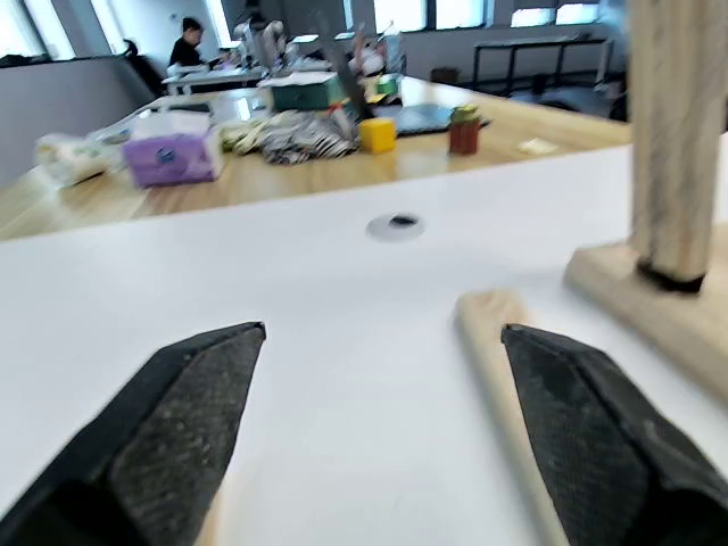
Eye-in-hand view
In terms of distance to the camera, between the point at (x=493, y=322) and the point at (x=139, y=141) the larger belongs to the point at (x=139, y=141).
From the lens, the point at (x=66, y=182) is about 61 cm away.
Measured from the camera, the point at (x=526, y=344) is 9 cm away.
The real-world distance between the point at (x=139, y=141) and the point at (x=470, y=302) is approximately 59 cm.
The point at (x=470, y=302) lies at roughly 22 cm from the camera.
